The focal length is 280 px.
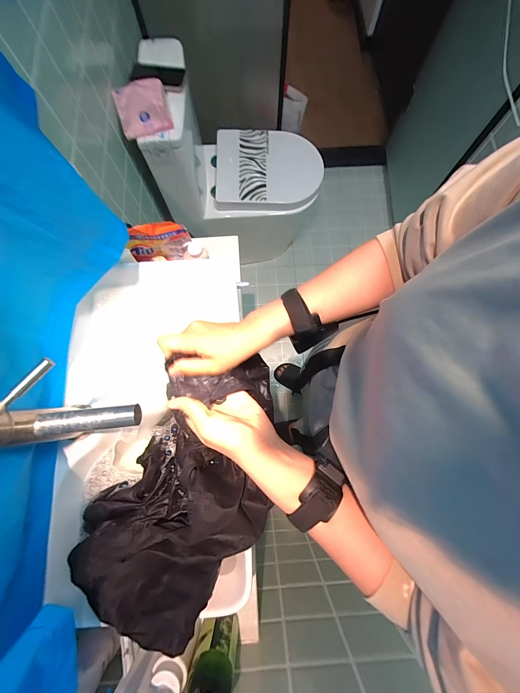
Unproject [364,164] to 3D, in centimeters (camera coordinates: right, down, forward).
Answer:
(61.7, -107.3, 164.4)

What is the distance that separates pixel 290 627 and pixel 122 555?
1.160 ft

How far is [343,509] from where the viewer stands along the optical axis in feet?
0.912

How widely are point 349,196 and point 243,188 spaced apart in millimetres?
800

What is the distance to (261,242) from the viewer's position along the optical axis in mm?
1524

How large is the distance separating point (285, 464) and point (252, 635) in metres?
0.434

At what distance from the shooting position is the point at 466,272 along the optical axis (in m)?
0.190

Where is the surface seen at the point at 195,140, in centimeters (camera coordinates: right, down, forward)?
(-25.7, -82.0, 111.2)

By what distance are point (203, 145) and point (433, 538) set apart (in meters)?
1.410

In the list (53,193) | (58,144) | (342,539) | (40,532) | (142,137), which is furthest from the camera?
(142,137)

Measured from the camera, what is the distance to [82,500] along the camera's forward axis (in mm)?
458

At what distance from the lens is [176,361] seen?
0.353 meters

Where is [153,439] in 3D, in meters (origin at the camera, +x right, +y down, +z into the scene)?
(-0.180, 0.157, 0.471)

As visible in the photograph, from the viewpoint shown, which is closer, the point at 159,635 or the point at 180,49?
the point at 159,635

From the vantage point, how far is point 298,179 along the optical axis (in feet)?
4.278

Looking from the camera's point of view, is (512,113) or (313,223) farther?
(313,223)

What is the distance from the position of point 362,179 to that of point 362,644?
6.283 ft

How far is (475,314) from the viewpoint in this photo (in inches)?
6.97

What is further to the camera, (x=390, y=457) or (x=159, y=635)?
(x=159, y=635)

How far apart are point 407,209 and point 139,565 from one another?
1.988 m

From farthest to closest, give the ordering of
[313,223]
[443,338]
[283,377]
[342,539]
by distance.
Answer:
[313,223] > [283,377] > [342,539] > [443,338]

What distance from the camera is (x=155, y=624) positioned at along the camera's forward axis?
341 millimetres

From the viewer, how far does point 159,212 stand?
104.5cm
